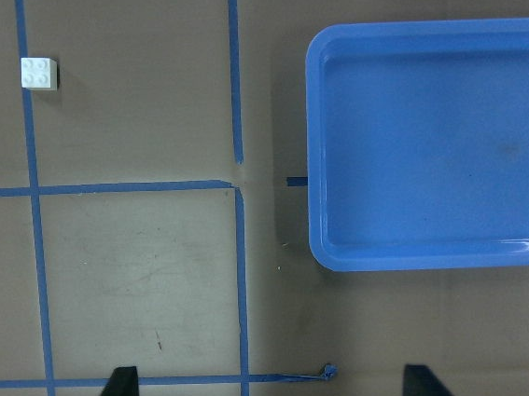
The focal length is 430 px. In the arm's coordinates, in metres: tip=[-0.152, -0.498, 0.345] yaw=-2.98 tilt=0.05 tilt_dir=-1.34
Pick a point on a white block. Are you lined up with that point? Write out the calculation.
White block: pixel (38, 71)
Going straight down, the gripper lands at: (253, 243)
Offset right in the image ~ -0.233 m
Offset up in the image ~ 0.198 m
Image right, in the arm's axes = (cos(yaw), sin(yaw)) = (cos(-2.98), sin(-2.98)) = (-0.987, -0.161)
Image up, in the arm's axes = (-sin(yaw), cos(yaw)) = (0.161, -0.987)
Move = offset right * image right + offset up * image up = -0.233 * (-0.987, -0.161) + 0.198 * (0.161, -0.987) = (0.262, -0.158) m
New position = tip + move = (-0.152, -0.498) + (0.262, -0.158) = (0.110, -0.656) m
Distance to move = sqrt(0.262**2 + (-0.158)**2) = 0.306 m
Lined up (within 0.02 m)? 0.306 >= 0.02, so no
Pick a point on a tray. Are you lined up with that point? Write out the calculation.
Tray: pixel (422, 106)
Going straight down, the gripper lands at: (253, 243)
Offset right in the image ~ 0.192 m
Offset up in the image ~ 0.154 m
Image right, in the arm's axes = (cos(yaw), sin(yaw)) = (cos(-2.98), sin(-2.98)) = (-0.987, -0.161)
Image up, in the arm's axes = (-sin(yaw), cos(yaw)) = (0.161, -0.987)
Move = offset right * image right + offset up * image up = 0.192 * (-0.987, -0.161) + 0.154 * (0.161, -0.987) = (-0.165, -0.183) m
New position = tip + move = (-0.152, -0.498) + (-0.165, -0.183) = (-0.317, -0.681) m
Distance to move = sqrt((-0.165)**2 + (-0.183)**2) = 0.246 m
Lined up (within 0.02 m)? 0.246 >= 0.02, so no
